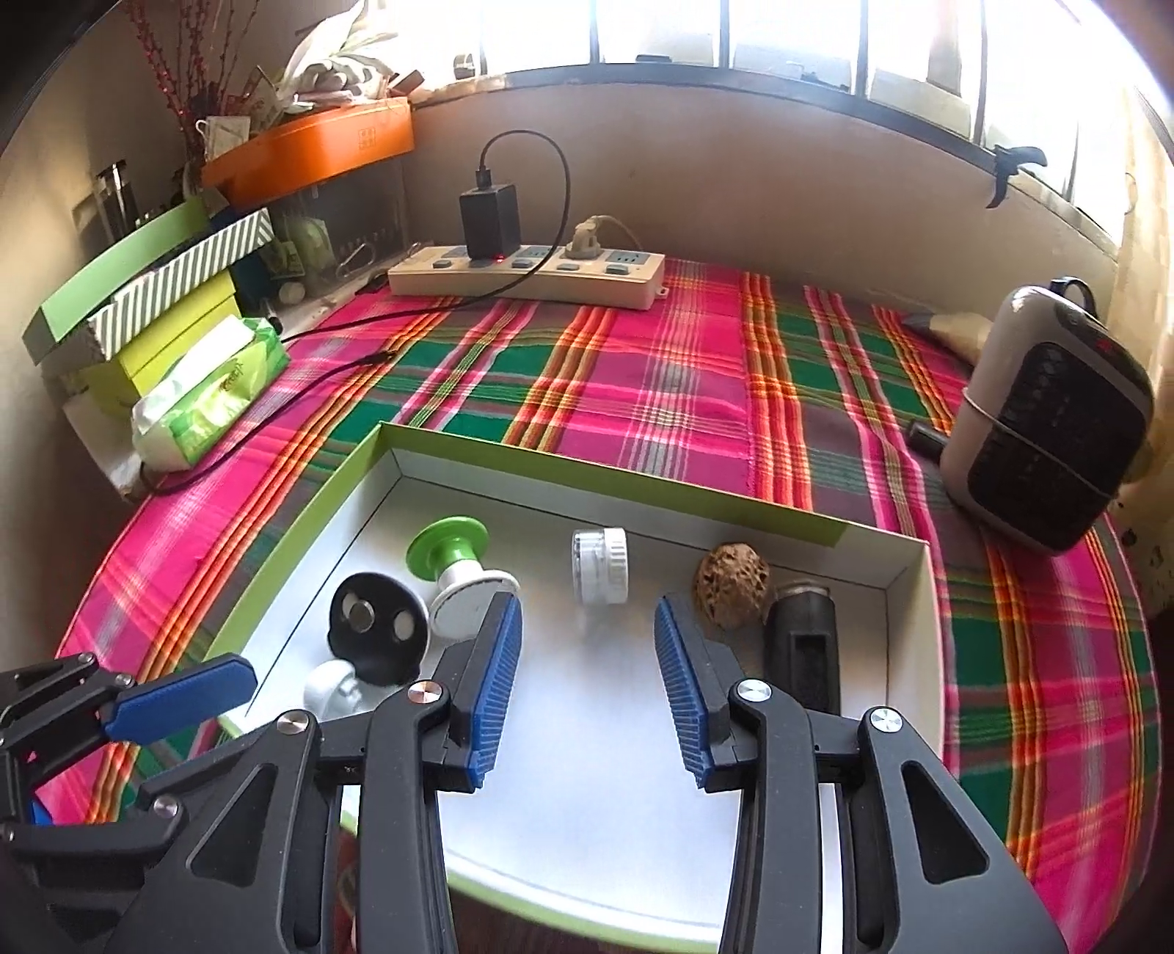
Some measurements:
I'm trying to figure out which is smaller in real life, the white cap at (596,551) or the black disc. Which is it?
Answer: white cap
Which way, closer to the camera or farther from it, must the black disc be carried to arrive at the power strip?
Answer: farther
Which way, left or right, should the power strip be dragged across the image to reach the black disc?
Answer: left
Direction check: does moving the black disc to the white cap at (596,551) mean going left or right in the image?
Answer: right
